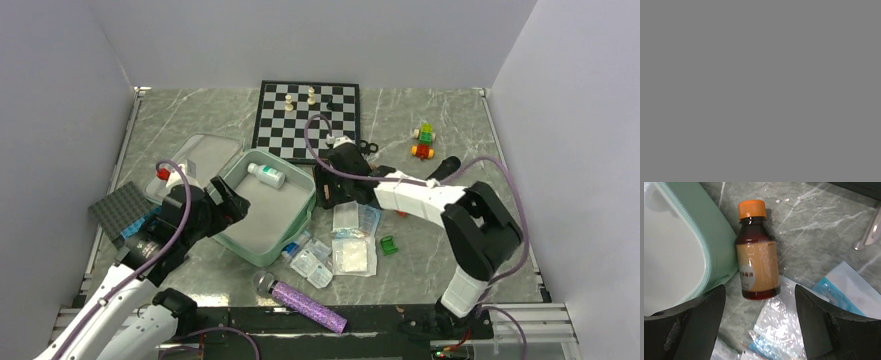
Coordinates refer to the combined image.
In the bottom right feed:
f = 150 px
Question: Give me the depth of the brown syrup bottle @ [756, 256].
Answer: Approximately 0.142 metres

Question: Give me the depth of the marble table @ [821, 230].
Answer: Approximately 0.165 metres

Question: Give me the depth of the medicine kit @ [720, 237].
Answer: Approximately 0.131 metres

